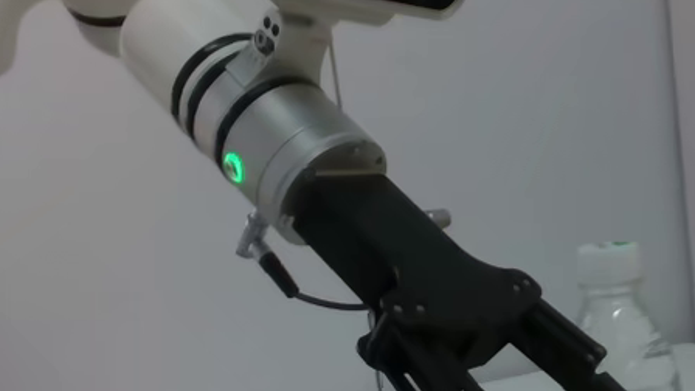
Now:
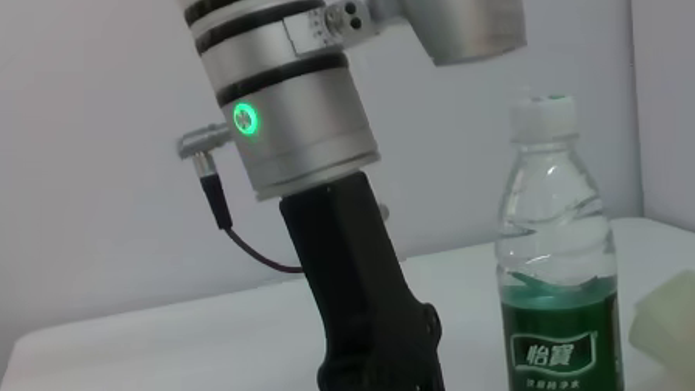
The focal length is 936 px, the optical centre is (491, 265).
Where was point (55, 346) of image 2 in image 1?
out of view
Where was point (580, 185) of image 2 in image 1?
[646, 326]
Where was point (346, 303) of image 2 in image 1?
moved
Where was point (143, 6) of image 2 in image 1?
hidden
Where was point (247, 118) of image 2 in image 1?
moved
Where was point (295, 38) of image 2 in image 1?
moved
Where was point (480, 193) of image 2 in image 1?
hidden
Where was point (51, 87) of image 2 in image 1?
[134, 228]
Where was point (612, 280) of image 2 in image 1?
out of view
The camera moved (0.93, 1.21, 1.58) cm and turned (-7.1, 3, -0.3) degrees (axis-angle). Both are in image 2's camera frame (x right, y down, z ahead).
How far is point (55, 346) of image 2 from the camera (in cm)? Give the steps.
Same point in image 1: out of view, so can't triangulate
Depth by eye ≈ 75.1 cm
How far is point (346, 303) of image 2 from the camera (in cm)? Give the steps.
Same point in image 1: it moved, so can't triangulate
Depth by eye ≈ 40.5 cm
